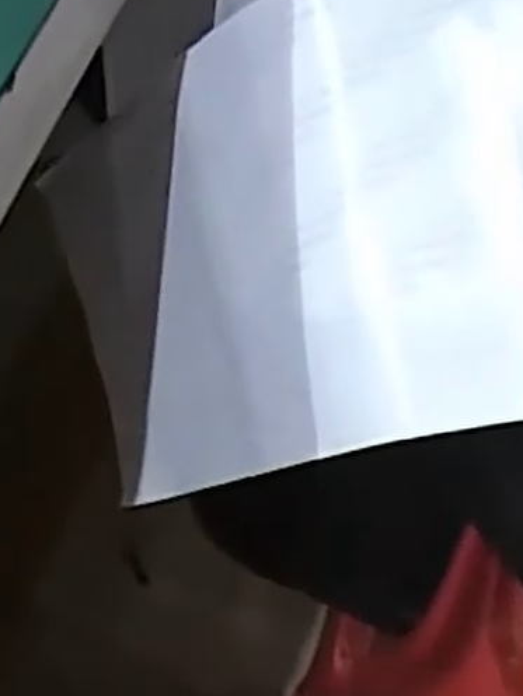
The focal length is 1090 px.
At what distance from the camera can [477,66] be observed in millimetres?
362

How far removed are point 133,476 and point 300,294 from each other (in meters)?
0.163

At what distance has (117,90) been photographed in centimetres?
46.9

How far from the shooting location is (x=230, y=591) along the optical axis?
98.2 cm

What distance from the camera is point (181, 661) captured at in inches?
37.71

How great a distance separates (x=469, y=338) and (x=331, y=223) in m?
0.062

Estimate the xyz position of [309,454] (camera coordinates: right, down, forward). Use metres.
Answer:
(0.016, 0.036, 0.379)

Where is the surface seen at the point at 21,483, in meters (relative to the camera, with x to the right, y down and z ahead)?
(-0.211, 0.120, 0.954)

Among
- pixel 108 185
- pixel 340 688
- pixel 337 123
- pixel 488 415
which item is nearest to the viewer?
pixel 488 415

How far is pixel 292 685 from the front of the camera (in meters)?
0.933

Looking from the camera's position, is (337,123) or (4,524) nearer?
(337,123)

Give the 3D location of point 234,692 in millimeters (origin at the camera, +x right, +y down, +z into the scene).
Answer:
(-24, 295, 953)

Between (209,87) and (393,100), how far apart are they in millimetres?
77

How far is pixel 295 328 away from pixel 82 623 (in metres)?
0.637

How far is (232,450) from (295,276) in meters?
0.076

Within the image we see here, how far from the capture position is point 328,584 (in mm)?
794

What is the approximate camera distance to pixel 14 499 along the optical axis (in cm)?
95.2

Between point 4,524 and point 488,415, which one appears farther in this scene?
point 4,524

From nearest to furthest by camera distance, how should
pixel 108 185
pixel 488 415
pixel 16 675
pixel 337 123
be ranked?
pixel 488 415, pixel 337 123, pixel 108 185, pixel 16 675

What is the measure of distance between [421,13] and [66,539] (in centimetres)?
69.2

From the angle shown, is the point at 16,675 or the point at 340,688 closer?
the point at 340,688

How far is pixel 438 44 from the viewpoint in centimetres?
36.7

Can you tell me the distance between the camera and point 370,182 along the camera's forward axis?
369 mm
